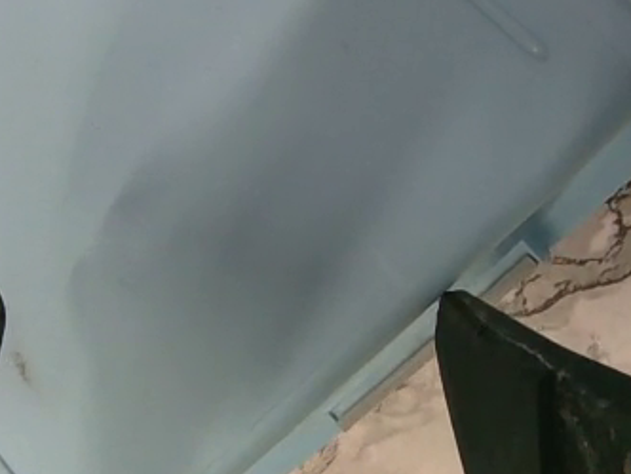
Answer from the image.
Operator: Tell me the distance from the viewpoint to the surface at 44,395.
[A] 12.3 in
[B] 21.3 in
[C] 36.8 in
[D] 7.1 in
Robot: D
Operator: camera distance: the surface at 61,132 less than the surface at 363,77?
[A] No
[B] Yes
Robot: A
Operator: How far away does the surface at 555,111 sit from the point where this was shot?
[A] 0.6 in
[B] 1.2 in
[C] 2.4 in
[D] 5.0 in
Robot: D
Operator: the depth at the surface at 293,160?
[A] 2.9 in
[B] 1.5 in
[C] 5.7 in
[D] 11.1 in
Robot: C
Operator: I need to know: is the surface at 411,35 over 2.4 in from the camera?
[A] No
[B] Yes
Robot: B
